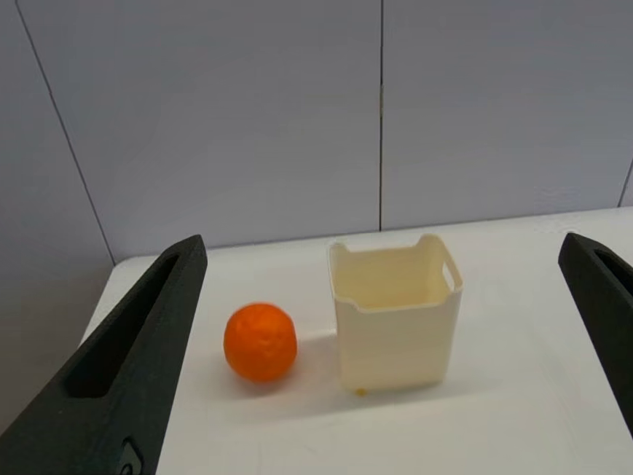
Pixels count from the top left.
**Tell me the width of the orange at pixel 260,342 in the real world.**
Roughly 7.1 centimeters

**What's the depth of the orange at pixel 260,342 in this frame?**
Roughly 45.1 centimeters

